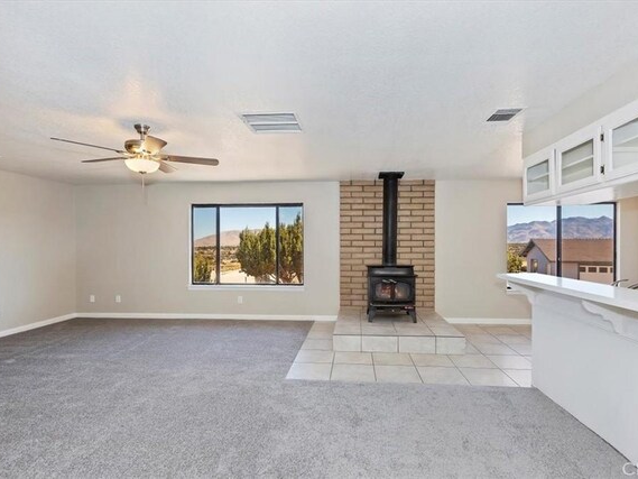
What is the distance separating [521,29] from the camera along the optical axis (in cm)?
153

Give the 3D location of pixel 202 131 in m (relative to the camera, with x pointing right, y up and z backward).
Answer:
(-1.05, 0.97, -3.05)

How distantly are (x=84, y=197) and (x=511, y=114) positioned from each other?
6551 millimetres

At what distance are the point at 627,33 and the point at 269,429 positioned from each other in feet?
10.1

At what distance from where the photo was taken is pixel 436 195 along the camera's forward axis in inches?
212

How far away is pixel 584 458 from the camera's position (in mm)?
2026

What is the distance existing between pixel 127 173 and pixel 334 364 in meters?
3.99

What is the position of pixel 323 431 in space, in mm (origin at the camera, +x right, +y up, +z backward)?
(34, -1353, -2353)

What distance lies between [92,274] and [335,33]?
6.16 m

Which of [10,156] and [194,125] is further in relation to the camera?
[10,156]

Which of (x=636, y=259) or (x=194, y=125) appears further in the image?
(x=636, y=259)

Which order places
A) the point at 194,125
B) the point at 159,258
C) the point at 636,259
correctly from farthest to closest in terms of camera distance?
the point at 159,258, the point at 636,259, the point at 194,125

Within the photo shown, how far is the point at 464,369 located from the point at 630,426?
1540 mm

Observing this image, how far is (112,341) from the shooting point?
177 inches

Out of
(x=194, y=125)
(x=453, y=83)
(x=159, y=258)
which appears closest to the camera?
(x=453, y=83)

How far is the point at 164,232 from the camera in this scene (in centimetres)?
582

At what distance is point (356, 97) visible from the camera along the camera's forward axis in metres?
2.27

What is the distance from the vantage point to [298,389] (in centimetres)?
299

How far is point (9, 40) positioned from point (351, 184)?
431 centimetres

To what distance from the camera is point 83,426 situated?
96.5 inches

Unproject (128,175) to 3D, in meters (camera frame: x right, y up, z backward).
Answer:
(-2.87, 0.96, -5.11)

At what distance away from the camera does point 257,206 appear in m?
5.76

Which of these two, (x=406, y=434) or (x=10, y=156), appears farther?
(x=10, y=156)
